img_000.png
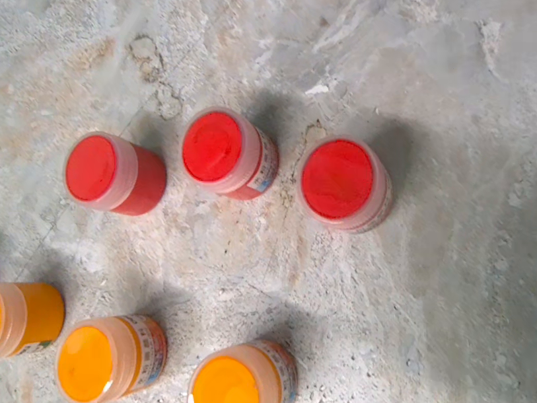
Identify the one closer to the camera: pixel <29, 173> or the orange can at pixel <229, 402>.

The orange can at pixel <229, 402>

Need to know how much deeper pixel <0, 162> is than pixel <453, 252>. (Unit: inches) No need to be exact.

5 in

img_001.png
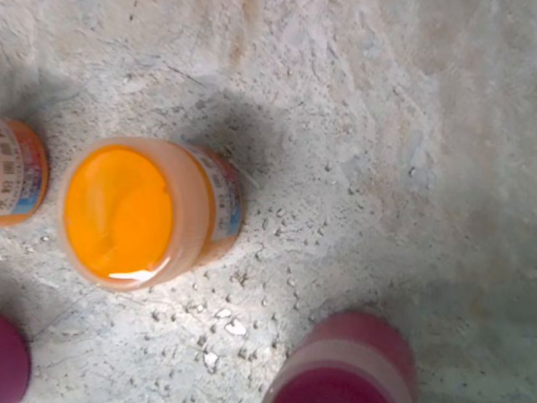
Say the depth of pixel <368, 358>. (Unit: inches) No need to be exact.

4 in

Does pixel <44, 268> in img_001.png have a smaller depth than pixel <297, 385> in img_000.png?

Yes

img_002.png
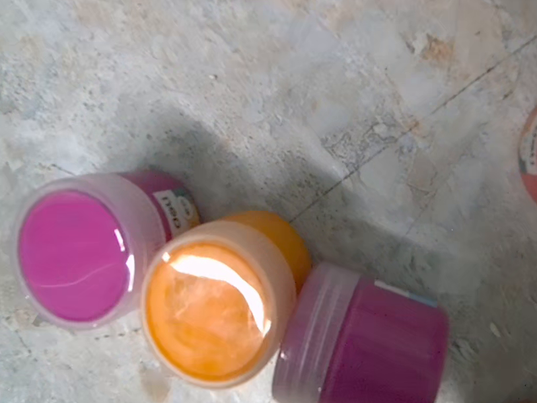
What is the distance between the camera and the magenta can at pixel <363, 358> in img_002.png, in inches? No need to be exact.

4 in

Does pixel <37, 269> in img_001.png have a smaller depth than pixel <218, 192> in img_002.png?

No

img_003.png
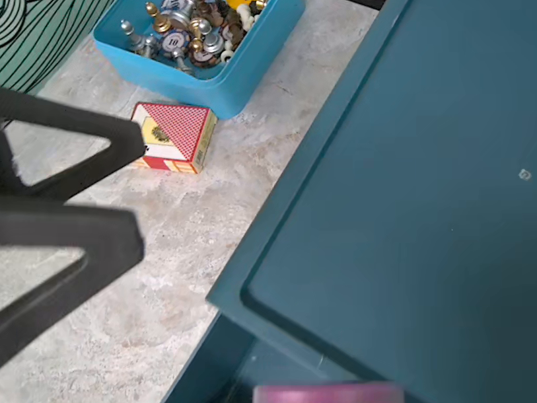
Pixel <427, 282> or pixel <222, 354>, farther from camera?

Pixel <222, 354>

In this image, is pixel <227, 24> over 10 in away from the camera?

Yes

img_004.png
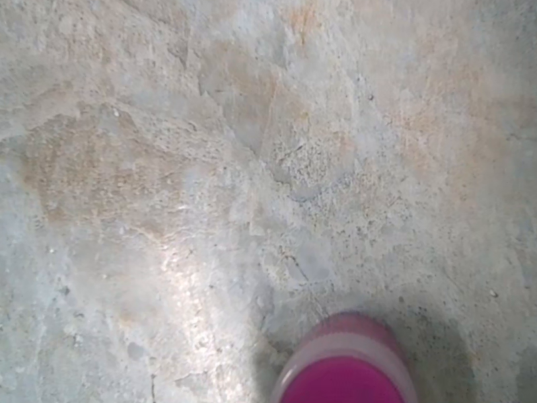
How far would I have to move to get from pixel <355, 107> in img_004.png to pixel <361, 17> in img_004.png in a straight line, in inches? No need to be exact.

1 in

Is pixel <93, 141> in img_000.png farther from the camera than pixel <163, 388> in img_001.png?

Yes

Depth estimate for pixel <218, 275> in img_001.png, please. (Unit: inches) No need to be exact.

5 in

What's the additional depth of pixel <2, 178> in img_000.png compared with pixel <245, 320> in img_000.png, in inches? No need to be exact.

3 in

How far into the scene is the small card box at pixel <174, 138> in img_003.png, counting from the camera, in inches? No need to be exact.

19 in

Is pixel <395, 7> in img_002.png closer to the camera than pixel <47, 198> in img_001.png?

Yes

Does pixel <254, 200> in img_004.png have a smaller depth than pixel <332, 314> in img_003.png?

Yes

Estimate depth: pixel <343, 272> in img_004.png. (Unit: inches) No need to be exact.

5 in

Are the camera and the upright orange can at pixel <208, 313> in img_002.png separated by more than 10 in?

No

